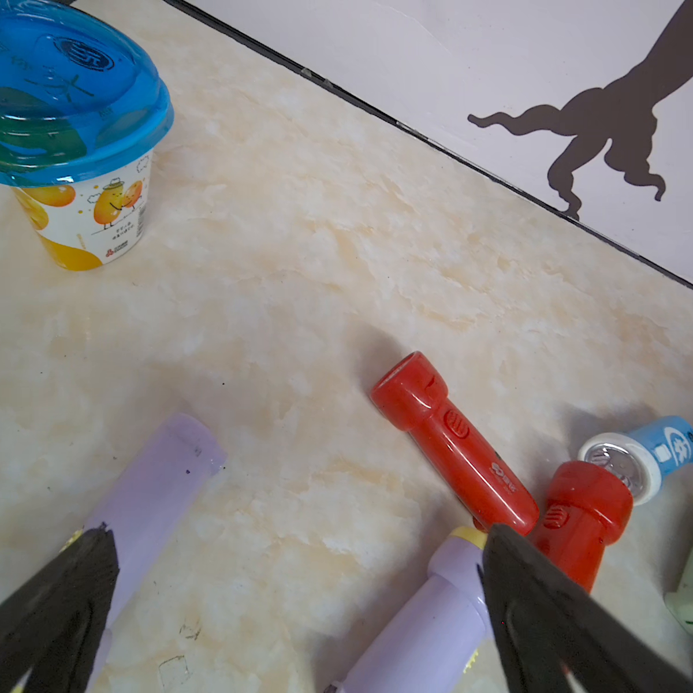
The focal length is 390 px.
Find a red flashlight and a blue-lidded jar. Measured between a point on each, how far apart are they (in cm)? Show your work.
Red flashlight: pixel (409, 393), depth ≈ 24.3 cm
Blue-lidded jar: pixel (55, 94), depth ≈ 17.1 cm
Gap in the image plane ≈ 22.3 cm
Depth gap = 24.3 - 17.1 = 7.2 cm
Straight-line distance = √(gap in the image plane² + depth gap²) = √(22.3² + 7.2²) = 23.4 cm
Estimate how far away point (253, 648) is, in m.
0.196
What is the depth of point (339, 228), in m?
0.341
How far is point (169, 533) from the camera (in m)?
0.186
